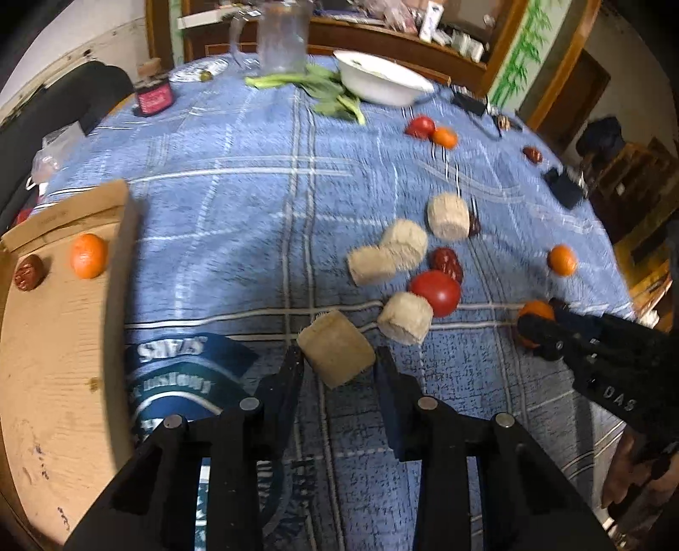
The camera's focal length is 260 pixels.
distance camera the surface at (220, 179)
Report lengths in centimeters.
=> 19.4 cm
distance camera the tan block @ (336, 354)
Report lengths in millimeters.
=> 107 mm
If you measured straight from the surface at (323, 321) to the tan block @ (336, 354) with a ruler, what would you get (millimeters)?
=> 16 mm
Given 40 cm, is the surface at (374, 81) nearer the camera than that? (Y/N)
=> Y
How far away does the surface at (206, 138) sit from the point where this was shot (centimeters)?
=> 20.9 cm
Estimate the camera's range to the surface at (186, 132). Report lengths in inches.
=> 8.0 in
